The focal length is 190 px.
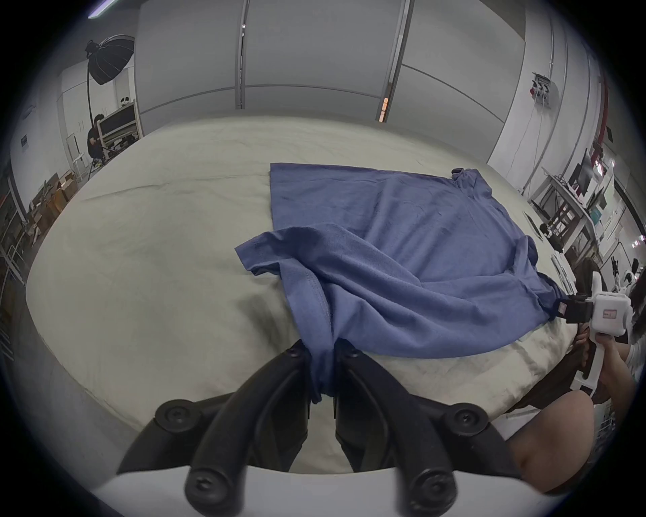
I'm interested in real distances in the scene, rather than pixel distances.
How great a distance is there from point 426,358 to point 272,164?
1.213 ft

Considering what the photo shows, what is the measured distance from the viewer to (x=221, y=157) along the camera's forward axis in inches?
12.81

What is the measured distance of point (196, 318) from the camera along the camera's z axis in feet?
0.48

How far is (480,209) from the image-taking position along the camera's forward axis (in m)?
0.34

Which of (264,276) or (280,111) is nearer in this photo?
(264,276)

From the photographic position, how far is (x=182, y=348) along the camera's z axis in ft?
0.42

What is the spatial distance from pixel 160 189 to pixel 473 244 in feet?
1.80

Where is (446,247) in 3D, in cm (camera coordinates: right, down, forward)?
(17.4, -1.7, 23.3)

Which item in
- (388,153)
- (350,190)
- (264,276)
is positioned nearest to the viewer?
(264,276)

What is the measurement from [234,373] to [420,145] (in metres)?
0.84

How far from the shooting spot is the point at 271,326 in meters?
0.16

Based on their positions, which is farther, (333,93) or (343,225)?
(333,93)

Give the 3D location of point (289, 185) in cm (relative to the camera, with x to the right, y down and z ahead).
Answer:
(-5.2, -11.4, 27.7)

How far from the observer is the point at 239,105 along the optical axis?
0.97 metres

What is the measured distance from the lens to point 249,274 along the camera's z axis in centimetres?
18.3

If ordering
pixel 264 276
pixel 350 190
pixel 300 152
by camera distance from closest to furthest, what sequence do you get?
pixel 264 276 < pixel 350 190 < pixel 300 152

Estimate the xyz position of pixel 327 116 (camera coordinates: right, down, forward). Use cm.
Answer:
(1.8, -59.1, 65.1)

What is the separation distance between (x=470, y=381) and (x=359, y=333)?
0.16 metres

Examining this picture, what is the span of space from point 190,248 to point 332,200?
19.9cm

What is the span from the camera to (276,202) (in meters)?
0.25

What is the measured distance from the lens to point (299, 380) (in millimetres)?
75

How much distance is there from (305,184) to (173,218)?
20.5 cm

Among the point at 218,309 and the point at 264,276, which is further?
the point at 264,276
